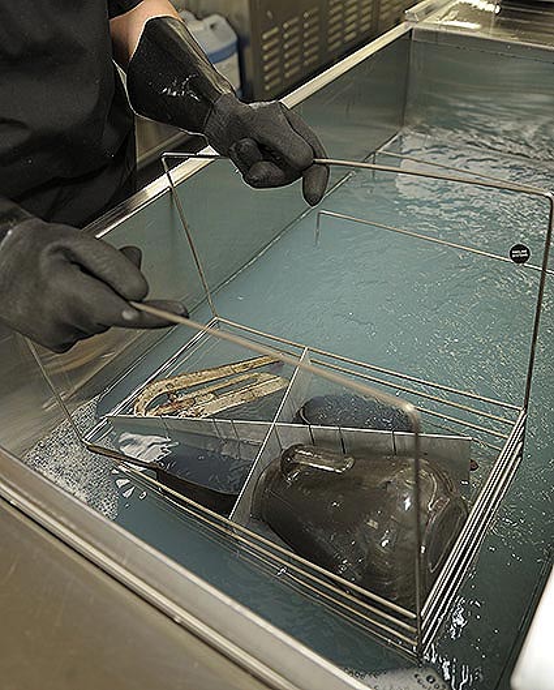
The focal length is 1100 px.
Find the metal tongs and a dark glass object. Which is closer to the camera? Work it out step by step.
Metal tongs: pixel (209, 394), depth ~ 146.4 cm
Dark glass object: pixel (361, 515), depth ~ 120.6 cm
Compare the depths: 120.6 < 146.4
Closer to the camera: dark glass object
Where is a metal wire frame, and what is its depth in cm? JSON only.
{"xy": [482, 510], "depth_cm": 125.8}
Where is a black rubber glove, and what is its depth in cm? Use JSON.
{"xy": [220, 111], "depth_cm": 151.1}
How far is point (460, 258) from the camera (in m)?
1.864
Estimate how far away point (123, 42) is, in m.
1.630
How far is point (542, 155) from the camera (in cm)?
219.3
